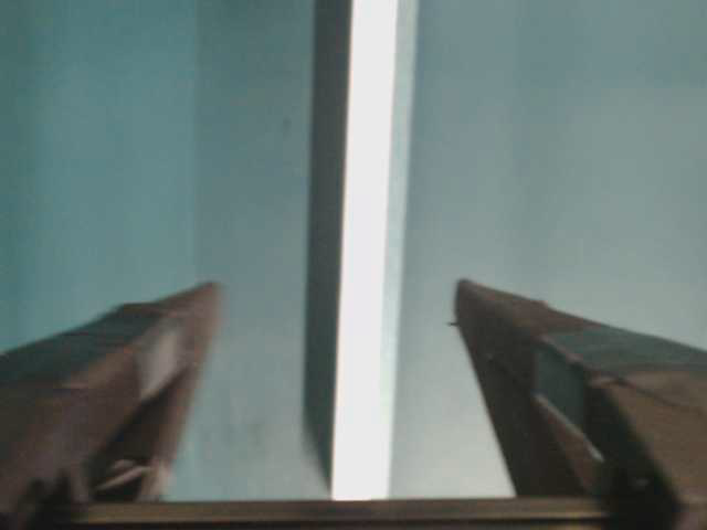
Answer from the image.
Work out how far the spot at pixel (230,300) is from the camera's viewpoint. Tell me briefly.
The camera is 32.7 centimetres from the spot at pixel (230,300).
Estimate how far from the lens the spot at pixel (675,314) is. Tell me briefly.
The camera is 32.5 centimetres from the spot at pixel (675,314).
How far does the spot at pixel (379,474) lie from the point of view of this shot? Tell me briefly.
34.8 centimetres from the camera.
